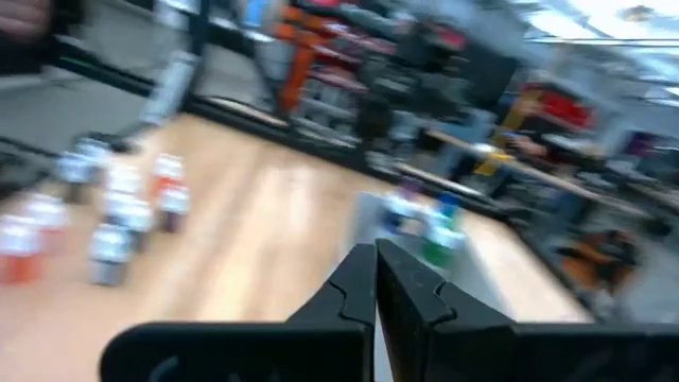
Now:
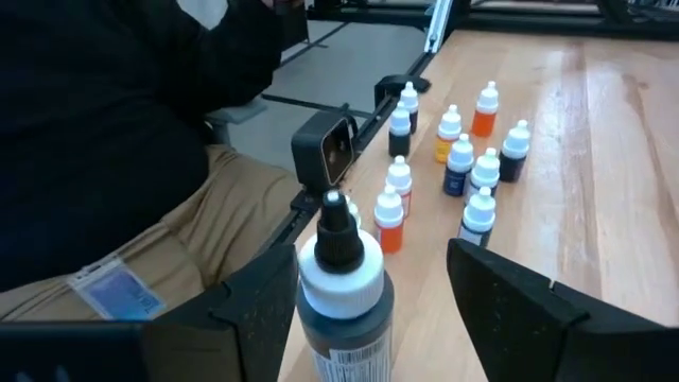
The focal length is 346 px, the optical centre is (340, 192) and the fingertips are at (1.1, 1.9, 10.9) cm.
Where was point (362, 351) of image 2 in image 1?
out of view
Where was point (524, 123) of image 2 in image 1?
[187, 188]
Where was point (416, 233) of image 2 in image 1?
[55, 269]
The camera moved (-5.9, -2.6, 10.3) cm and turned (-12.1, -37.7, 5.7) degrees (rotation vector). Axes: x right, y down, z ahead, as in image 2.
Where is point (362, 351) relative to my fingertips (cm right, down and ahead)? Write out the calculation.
Same point in image 1: out of view, so can't triangulate
Depth by eye ≈ 11.6 cm
Right of the camera = (x − centre x) × depth ÷ focal length = (362 − 340) × 11.6 ÷ 346 = 0.7 cm
Down from the camera = (y − centre y) × depth ÷ focal length = (351 − 192) × 11.6 ÷ 346 = 5.3 cm
From the fingertips = (right, down, depth) − fingertips = (0.7, 5.3, 11.6) − (1.1, 1.9, 10.9) = (-0.4, 3.4, 0.7) cm
Between the fingers? no
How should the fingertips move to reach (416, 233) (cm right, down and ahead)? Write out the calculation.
Same point in image 1: (55, 269)
Lens distortion: small
Without the rotation = (55, 269) rotated by (12.1, 37.7, -5.7) degrees = (335, 195)
Disparity in x = 335 − 416 = -81 px
Pixels from centre = 335 − 340 = -5 px
Depth = (focal length × move right − pixels from centre × move ahead) ÷ disparity = (346 × (-5.9) − (-5) × 10.3) ÷ (-81) = (-2041.4 − (-51.5)) ÷ (-81) = -1989.9 ÷ (-81) = 24.6 cm
Right of the camera = (x − centre x) × depth ÷ focal length = (416 − 340) × 24.6 ÷ 346 = 5.4 cm
Down from the camera = (y − centre y) × depth ÷ focal length = (233 − 192) × 24.6 ÷ 346 = 2.9 cm
From the fingertips = (right, down, depth) − fingertips = (5.4, 2.9, 24.6) − (1.1, 1.9, 10.9) = (4.3, 1.0, 13.7) cm
Between the fingers? no
